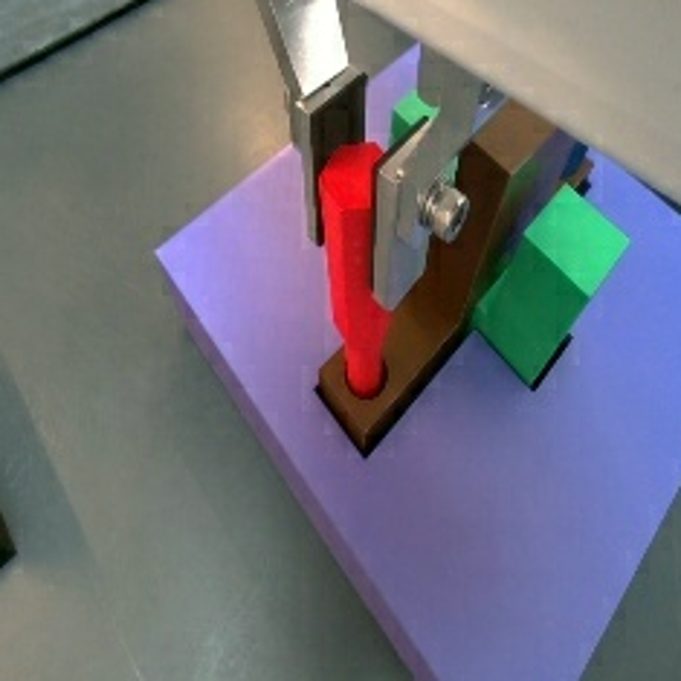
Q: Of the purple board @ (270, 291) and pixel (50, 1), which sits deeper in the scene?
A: Pixel (50, 1).
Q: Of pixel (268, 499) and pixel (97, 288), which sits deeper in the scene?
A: Pixel (97, 288).
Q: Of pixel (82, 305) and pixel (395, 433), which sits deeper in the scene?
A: Pixel (82, 305).
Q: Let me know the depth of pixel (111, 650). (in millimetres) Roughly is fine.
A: 210 mm.
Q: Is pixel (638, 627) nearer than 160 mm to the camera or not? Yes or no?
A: No.
